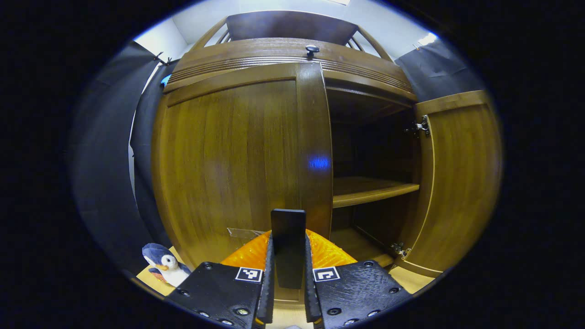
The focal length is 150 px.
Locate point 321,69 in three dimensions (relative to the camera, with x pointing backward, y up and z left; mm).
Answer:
(-143, 141, -39)

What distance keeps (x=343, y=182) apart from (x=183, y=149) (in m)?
0.378

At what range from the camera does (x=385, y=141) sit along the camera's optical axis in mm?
361

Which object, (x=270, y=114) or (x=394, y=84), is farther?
(x=394, y=84)

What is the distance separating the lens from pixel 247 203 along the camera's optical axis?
16.0cm

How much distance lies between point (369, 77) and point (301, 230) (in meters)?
0.300

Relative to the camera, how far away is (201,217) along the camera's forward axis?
0.546 feet

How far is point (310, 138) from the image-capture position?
0.150 meters

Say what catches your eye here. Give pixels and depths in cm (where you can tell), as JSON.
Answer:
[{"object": "black knob", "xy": [313, 48]}, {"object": "black upright handle", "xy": [288, 237], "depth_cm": 12.5}, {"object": "shelf", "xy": [370, 189], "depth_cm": 25.7}, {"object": "penguin toy", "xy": [164, 267]}]

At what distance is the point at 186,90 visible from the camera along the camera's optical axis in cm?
15.1

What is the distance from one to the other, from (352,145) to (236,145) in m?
0.520

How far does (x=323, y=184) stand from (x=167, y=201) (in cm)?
23.6

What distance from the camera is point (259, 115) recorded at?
154 millimetres

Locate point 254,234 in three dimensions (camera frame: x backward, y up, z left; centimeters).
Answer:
(-15.8, -9.3, 4.5)

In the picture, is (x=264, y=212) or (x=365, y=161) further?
(x=365, y=161)

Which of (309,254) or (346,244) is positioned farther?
(346,244)

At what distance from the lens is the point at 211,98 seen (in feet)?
0.508

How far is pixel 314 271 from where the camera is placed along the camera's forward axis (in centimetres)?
6.5
